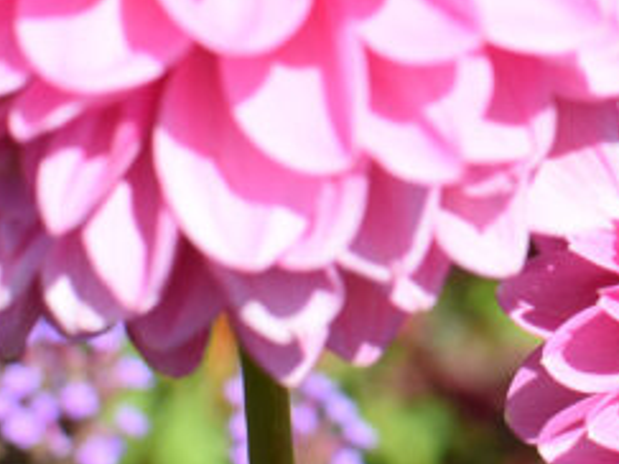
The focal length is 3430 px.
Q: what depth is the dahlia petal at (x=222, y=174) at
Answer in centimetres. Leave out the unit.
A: 38.5
